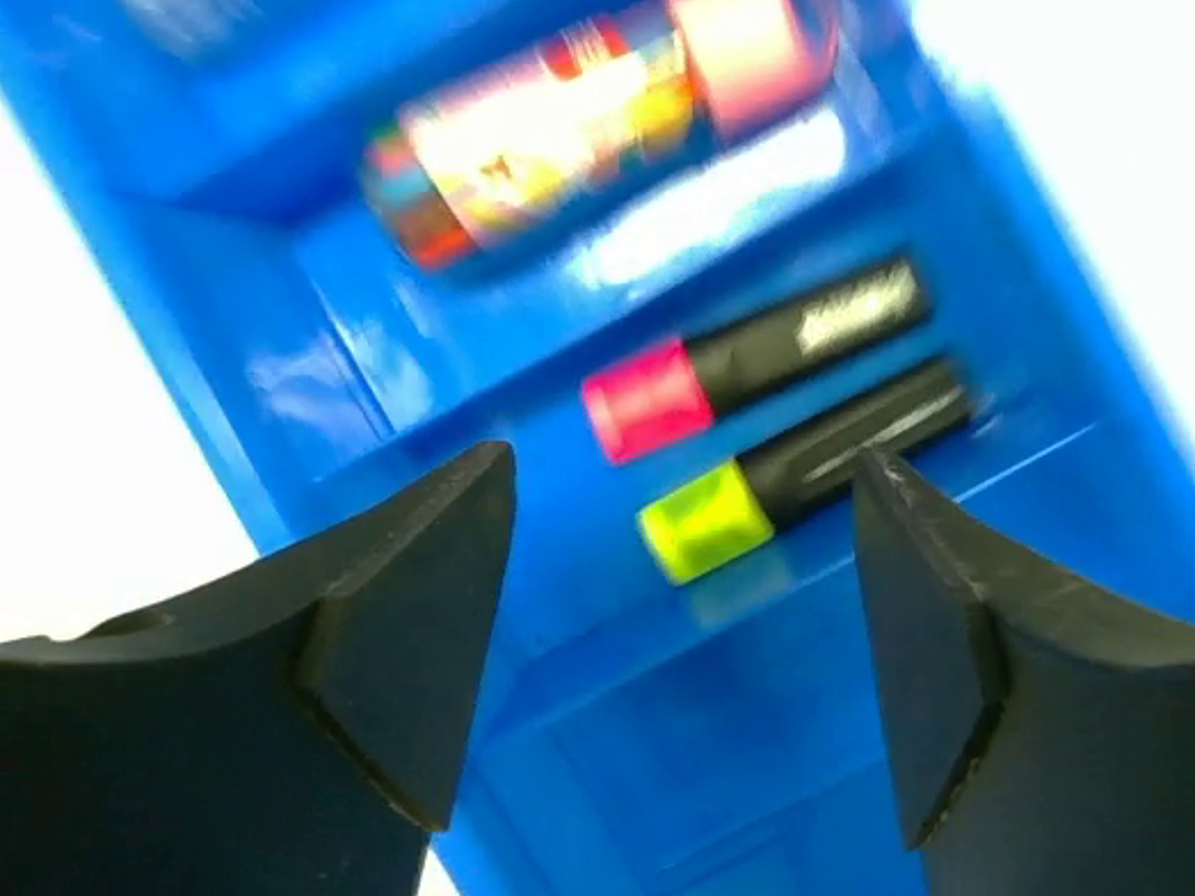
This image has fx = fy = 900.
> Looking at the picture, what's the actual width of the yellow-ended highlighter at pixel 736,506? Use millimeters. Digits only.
24
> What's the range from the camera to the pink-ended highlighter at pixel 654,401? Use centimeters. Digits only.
26.8
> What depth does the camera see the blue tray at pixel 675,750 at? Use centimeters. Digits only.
29.1
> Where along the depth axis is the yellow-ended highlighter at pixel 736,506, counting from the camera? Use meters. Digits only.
0.268
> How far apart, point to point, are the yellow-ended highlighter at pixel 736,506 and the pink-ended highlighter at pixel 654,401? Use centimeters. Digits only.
4.0
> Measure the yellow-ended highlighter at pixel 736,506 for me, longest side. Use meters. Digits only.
0.106
